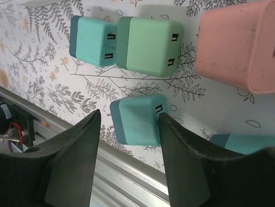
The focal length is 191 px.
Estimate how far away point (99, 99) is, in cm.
22.0
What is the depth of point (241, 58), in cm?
9.1
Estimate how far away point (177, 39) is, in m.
0.140
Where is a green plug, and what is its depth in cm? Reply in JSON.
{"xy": [152, 44], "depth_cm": 13.4}
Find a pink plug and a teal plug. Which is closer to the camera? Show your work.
Pink plug: pixel (247, 44), depth ≈ 8.7 cm
Teal plug: pixel (138, 120), depth ≈ 15.8 cm
Compare the depths: 8.7 < 15.8
Answer: pink plug
